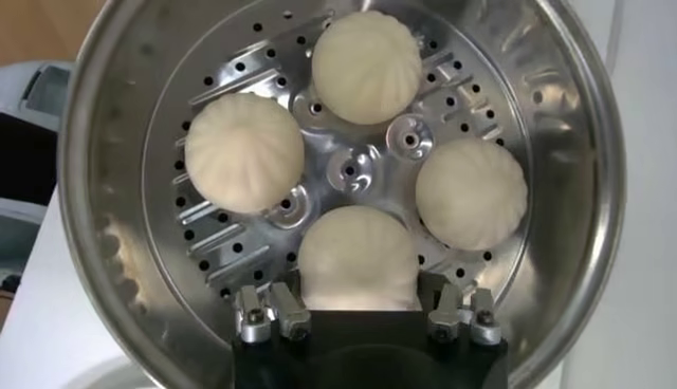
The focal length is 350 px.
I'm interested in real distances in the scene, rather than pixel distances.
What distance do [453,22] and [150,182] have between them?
0.250 m

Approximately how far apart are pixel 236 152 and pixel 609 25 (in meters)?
0.535

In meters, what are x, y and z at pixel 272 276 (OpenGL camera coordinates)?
(-0.049, -0.056, -0.240)

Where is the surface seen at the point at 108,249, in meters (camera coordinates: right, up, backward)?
(-0.120, -0.028, -0.177)

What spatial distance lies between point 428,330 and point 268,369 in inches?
2.76

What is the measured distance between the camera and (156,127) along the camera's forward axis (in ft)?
0.774

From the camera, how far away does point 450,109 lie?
0.860 ft

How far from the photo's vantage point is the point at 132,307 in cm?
17.3

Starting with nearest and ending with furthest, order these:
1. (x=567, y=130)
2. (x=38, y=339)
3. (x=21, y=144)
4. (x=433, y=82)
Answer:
(x=567, y=130), (x=433, y=82), (x=38, y=339), (x=21, y=144)

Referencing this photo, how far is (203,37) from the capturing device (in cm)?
24.7

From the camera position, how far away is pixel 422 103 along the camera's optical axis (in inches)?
10.27

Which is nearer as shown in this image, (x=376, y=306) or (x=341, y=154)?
(x=376, y=306)

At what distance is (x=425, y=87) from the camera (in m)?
0.262

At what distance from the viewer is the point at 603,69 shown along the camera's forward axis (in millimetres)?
198

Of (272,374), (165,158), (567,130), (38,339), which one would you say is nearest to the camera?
(272,374)

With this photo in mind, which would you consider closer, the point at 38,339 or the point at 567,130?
the point at 567,130

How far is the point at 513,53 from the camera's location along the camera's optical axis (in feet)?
0.796

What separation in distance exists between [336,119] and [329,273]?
11.1 cm

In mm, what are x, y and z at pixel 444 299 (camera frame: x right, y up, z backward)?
(50, -51, -170)

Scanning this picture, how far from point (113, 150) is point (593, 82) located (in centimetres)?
28.1

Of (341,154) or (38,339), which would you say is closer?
(341,154)

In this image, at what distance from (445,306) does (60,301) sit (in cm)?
39.4

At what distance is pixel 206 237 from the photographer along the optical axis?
0.238 metres
